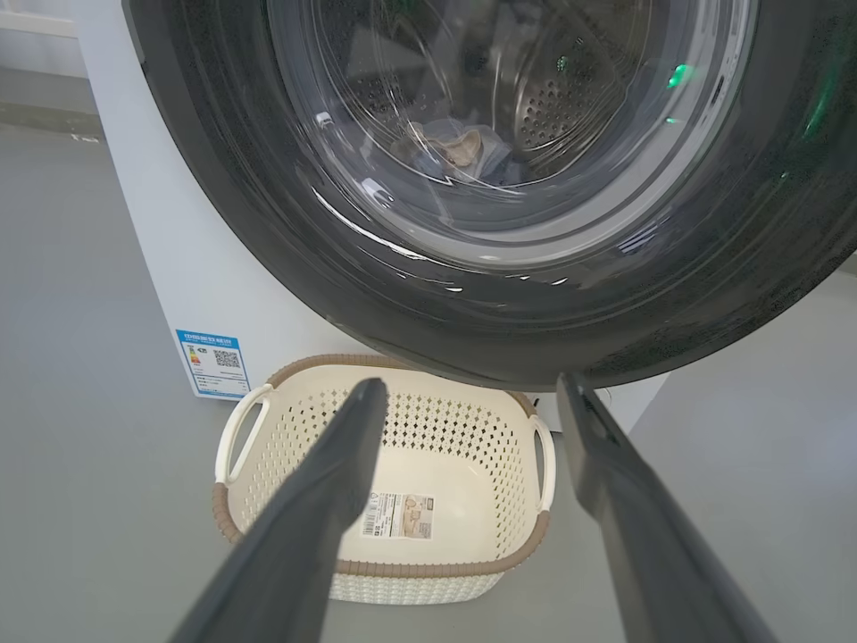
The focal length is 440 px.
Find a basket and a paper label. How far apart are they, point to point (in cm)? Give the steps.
Basket: pixel (455, 489), depth ≈ 51.4 cm
Paper label: pixel (400, 512), depth ≈ 48.1 cm
Difference in the image plane ≈ 6.0 cm
Depth difference = 51.4 - 48.1 = 3.3 cm
Total distance = √(difference in the image plane² + depth difference²) = √(6.0² + 3.3²) = 6.8 cm
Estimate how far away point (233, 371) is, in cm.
50.2
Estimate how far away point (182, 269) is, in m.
0.41
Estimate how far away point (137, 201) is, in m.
0.37
